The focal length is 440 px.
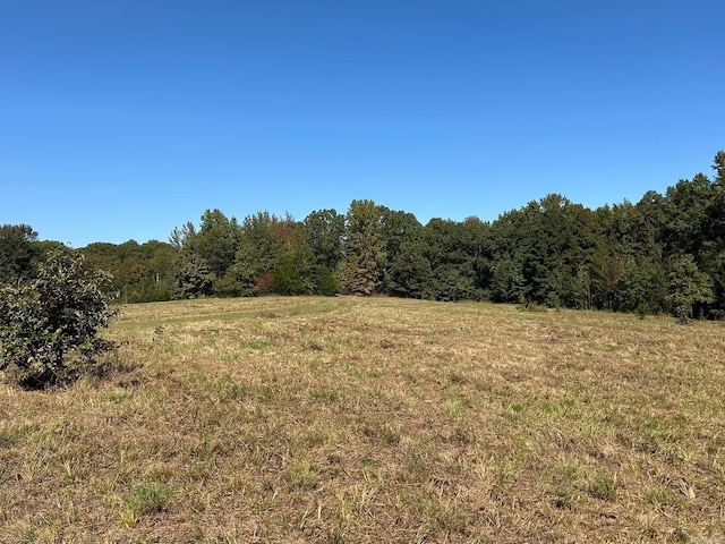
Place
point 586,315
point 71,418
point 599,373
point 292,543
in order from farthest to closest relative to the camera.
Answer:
1. point 586,315
2. point 599,373
3. point 71,418
4. point 292,543

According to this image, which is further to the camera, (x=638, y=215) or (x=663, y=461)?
(x=638, y=215)

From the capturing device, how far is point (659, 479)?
5.53 m

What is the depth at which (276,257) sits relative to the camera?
235 ft

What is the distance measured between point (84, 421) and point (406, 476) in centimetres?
522

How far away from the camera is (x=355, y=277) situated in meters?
71.8

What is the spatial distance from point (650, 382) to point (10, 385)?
47.5 ft

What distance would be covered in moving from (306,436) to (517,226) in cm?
7185

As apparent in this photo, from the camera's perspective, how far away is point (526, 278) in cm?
6612

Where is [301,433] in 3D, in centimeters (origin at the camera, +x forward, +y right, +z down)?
(691, -94, 251)

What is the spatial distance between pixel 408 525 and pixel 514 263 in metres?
65.9

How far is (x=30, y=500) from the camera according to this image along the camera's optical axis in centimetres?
475

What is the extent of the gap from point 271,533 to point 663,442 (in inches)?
236

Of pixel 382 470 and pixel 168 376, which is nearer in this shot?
pixel 382 470

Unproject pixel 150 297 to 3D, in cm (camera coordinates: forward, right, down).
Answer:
(6856, -3280, 394)

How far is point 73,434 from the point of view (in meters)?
6.54

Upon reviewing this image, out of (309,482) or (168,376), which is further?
(168,376)

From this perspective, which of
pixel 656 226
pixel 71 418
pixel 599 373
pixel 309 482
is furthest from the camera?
pixel 656 226

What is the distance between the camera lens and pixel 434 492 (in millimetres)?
5141

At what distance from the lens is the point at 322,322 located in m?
24.1

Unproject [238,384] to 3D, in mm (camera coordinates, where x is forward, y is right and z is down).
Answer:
(9789, -2735, 2485)

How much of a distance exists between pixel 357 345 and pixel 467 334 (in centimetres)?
576

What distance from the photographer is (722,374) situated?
11.7m
